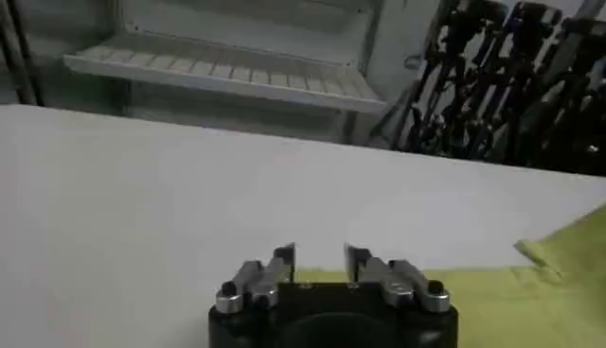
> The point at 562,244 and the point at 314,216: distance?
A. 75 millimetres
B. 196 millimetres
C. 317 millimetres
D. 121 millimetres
C.
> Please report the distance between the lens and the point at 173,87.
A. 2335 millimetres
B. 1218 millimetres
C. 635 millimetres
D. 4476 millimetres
B.
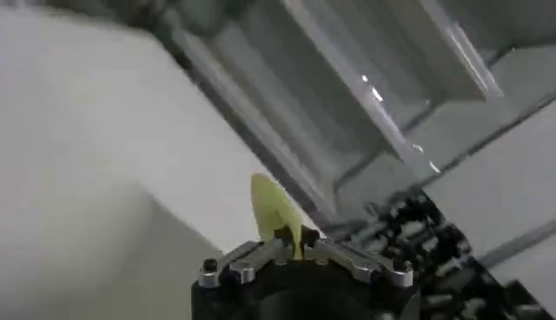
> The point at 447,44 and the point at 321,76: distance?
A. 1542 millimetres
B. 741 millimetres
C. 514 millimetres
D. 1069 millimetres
C.
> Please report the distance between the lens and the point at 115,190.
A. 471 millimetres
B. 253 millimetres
B.
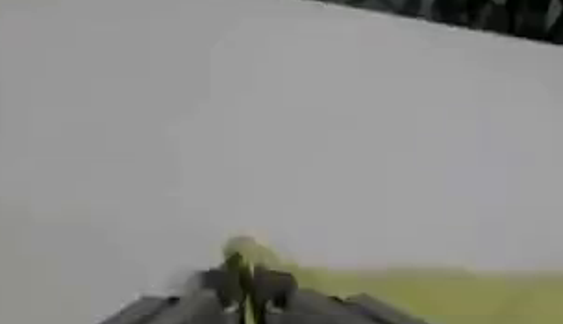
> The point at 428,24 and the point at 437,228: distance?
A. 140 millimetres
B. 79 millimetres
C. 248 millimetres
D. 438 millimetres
C.
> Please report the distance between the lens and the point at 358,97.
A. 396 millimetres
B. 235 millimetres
A.
